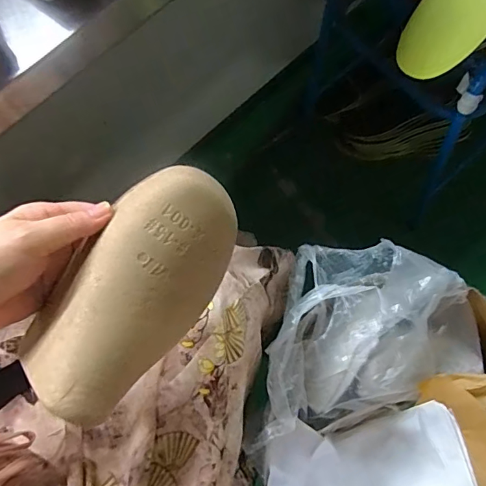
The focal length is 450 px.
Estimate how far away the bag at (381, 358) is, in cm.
61.1
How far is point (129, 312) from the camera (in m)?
0.302
